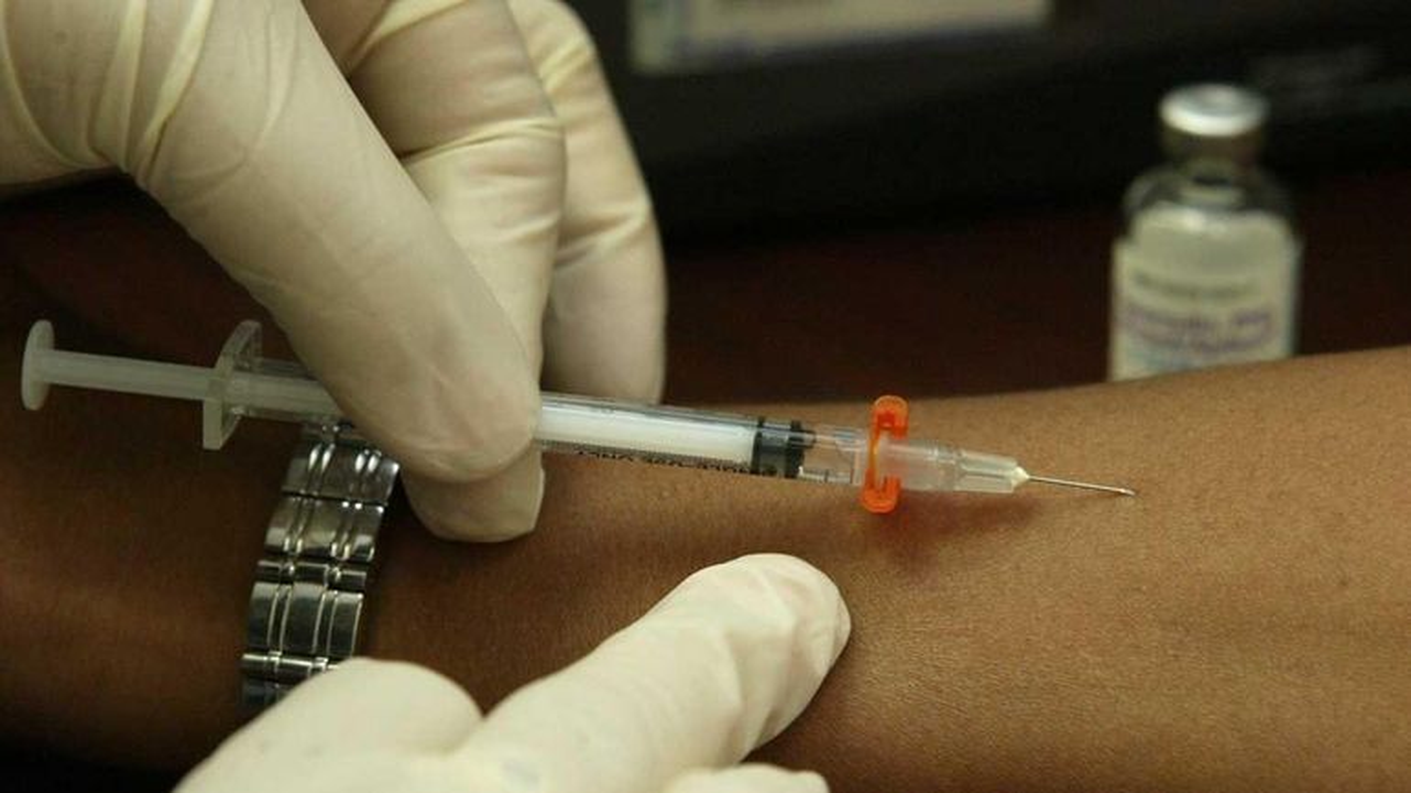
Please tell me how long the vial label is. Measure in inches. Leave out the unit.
1.0

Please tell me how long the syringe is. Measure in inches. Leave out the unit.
4.9

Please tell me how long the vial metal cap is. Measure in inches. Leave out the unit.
0.6

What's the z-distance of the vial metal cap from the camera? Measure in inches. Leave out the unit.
15.0

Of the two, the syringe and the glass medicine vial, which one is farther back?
glass medicine vial

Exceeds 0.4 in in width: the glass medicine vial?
yes

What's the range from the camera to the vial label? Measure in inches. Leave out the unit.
15.0

